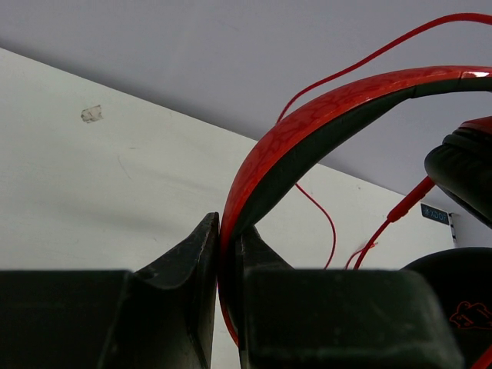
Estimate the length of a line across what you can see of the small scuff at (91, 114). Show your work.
Physical span ≈ 2.6 cm
Edge pixels: (82, 117), (101, 112)
Span in pixels = √((101 - 82)² + (117 - 112)²) = 20 px
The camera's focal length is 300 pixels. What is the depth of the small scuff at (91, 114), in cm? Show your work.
Depth = focal length · physical span / span in pixels = 300 · 2.6 / 20 = 39.0 cm
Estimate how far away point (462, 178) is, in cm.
11.9
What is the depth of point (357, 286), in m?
0.032
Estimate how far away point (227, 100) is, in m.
0.454
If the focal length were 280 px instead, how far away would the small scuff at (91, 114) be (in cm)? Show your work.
Depth = focal length · physical span / span in pixels = 280 · 2.6 / 20 = 36.4 cm
